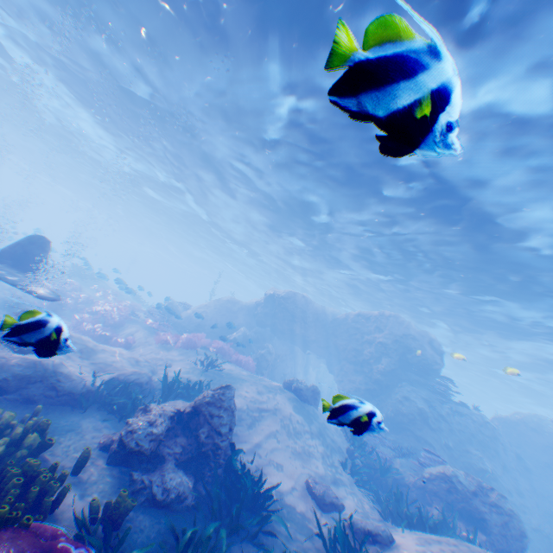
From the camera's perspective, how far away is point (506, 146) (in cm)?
912

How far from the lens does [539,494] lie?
57.4 ft

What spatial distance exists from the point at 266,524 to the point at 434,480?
26.3 feet

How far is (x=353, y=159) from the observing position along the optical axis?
1255 cm

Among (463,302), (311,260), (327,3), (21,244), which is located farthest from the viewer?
(311,260)

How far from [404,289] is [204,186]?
1815 centimetres

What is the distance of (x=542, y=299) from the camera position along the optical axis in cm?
1565

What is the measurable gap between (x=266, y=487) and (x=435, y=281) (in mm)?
17312

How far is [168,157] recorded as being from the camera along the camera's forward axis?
20359 mm

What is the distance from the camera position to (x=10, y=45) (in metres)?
16.5

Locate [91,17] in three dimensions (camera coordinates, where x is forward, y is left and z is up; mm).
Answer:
(11969, 8023, 11202)

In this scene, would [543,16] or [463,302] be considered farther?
[463,302]

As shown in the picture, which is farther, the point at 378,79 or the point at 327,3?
the point at 327,3

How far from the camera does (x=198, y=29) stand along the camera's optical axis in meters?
10.3

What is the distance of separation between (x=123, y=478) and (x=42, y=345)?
4.77 metres

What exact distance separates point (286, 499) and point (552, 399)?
40.0m

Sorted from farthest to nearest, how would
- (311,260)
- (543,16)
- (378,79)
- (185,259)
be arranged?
(185,259) > (311,260) > (543,16) > (378,79)

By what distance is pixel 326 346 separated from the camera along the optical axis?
896 inches

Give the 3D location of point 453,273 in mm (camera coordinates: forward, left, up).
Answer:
(17312, -11064, 189)

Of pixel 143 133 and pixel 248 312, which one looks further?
pixel 248 312

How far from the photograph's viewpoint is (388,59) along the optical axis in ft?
3.72

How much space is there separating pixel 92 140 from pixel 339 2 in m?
24.1

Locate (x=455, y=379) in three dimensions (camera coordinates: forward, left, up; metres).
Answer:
(44.97, -29.16, -16.79)
